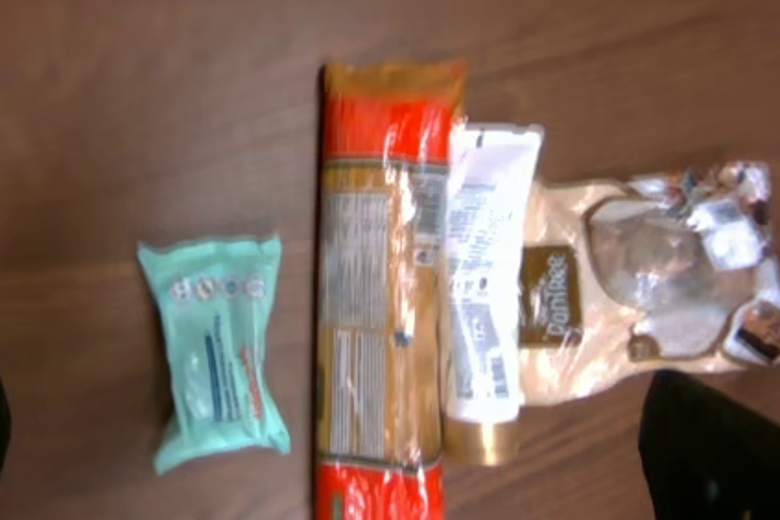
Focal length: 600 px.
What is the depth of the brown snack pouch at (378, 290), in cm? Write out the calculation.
Actual size ≈ 7.6 cm
Endpoints: (319, 288), (443, 293)
Apparent size = sqrt((443 - 319)^2 + (293 - 288)^2) = 124 px
Distance = focal length * actual size / apparent size = 600 * 7.6 / 124 = 36.8 cm
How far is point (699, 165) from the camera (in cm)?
46.4
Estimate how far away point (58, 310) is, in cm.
36.0
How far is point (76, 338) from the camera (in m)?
0.36
